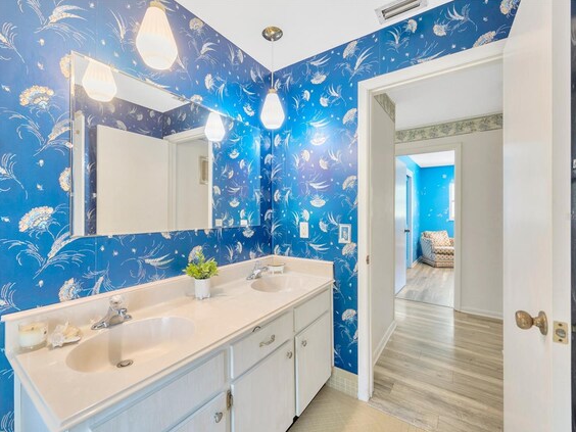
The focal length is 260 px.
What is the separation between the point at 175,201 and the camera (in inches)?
55.6

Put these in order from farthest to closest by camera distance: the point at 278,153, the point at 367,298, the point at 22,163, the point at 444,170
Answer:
the point at 444,170 → the point at 278,153 → the point at 367,298 → the point at 22,163

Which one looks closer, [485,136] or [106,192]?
[106,192]

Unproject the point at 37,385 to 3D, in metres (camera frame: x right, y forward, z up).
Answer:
(-0.69, 0.68, -0.47)

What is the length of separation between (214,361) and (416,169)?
673 cm

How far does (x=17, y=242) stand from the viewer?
889 mm

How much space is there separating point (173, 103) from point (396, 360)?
8.55 feet

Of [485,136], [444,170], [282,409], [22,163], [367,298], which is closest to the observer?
[22,163]

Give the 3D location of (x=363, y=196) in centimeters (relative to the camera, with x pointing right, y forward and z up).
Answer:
(50, 176, 13)

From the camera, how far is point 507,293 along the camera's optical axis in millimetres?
1292

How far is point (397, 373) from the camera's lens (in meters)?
2.10

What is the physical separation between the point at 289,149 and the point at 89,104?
1325mm

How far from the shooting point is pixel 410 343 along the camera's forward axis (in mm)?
2562

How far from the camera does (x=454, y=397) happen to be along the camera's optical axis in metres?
1.83

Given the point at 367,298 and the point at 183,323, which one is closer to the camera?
the point at 183,323

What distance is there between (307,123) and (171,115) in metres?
1.00

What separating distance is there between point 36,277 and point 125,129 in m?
0.73

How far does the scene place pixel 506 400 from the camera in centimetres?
130

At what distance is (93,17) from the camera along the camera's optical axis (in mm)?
1090

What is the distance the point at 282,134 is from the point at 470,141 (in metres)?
2.66

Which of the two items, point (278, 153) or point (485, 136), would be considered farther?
point (485, 136)

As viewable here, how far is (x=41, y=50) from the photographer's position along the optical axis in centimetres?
95

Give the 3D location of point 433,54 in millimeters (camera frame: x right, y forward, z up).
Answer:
(844, 1552, 942)
